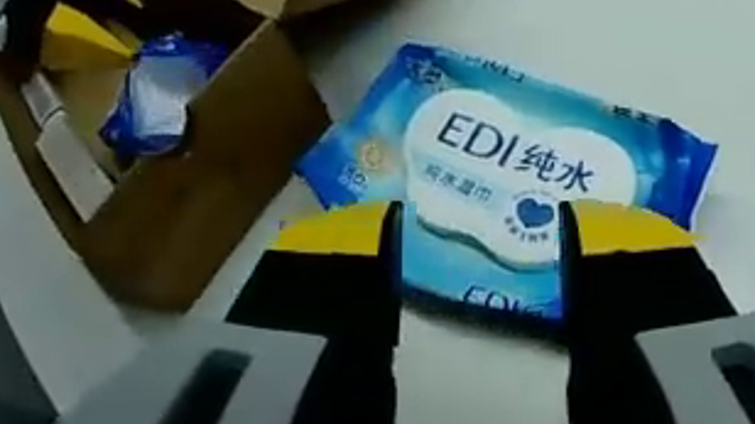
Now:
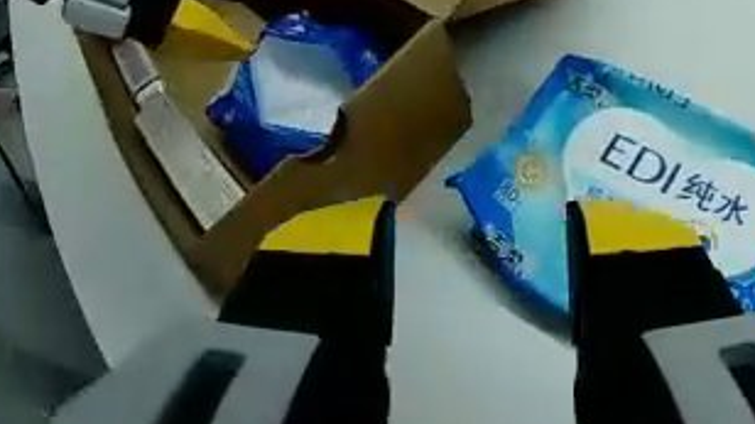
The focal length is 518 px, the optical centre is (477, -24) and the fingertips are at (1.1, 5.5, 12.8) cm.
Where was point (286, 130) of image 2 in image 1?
[158, 137]
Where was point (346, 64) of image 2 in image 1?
[208, 74]
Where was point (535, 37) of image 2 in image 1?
[388, 33]
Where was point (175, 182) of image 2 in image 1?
[66, 191]
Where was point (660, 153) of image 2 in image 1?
[497, 127]
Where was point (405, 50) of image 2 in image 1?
[241, 50]
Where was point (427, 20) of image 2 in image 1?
[262, 22]
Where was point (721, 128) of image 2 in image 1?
[559, 98]
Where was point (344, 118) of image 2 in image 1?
[192, 116]
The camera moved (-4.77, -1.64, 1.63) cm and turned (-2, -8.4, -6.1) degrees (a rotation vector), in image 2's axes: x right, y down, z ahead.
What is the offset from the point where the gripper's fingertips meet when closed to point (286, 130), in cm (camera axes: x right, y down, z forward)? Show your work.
Same point in image 1: (158, 137)
Lens distortion: too large to triangulate
Depth ≈ 24.6 cm
Right of the camera ≈ -9.9 cm
Down from the camera ≈ 7.9 cm
Offset = (right, down, depth) − fingertips = (-9.9, 7.9, 24.6) − (1.1, 5.5, 12.8) = (-11.0, 2.4, 11.8) cm
If I closed now, would that point be between the fingertips? no
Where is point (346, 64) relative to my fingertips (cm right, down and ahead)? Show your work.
Same point in image 1: (208, 74)
Lens distortion: too large to triangulate
Depth ≈ 27.6 cm
Right of the camera ≈ -7.2 cm
Down from the camera ≈ 4.9 cm
Offset = (right, down, depth) − fingertips = (-7.2, 4.9, 27.6) − (1.1, 5.5, 12.8) = (-8.3, -0.6, 14.8) cm
If I closed now, would that point be between the fingertips? no
